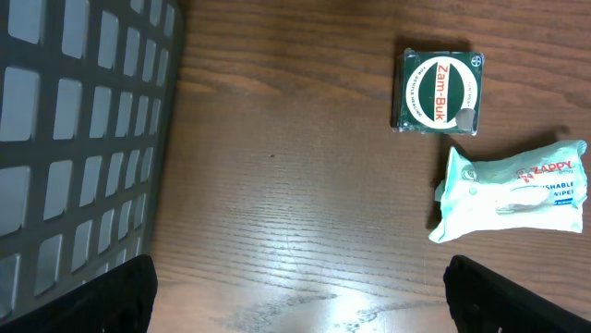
<question>How wide is the green Zam-Buk tin, so I know how far to open the claw?</question>
<answer>About 0.065m.</answer>
<question>What's the depth to the packet near column 522, row 191?</question>
<answer>About 0.225m.</answer>
<question>Tell me the distance from the viewpoint to the green Zam-Buk tin.</question>
<answer>About 0.233m.</answer>
